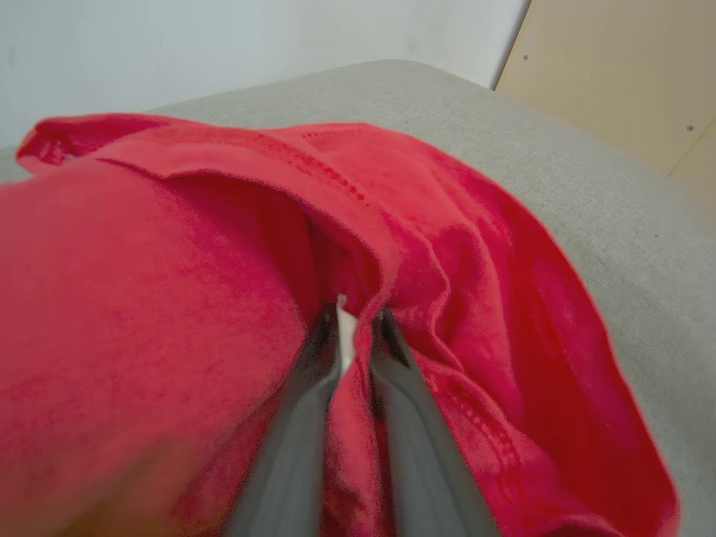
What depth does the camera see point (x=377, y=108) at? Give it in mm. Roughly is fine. About 403 mm.
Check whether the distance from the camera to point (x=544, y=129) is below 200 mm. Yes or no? no
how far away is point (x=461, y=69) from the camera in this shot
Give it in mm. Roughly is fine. Close to 944 mm.
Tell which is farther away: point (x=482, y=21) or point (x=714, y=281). Point (x=482, y=21) is more distant.
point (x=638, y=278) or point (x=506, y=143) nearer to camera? Point (x=638, y=278), it seems.
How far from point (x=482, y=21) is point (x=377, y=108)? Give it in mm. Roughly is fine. Estimated: 697 mm.
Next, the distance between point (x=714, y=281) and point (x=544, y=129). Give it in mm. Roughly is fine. About 245 mm.
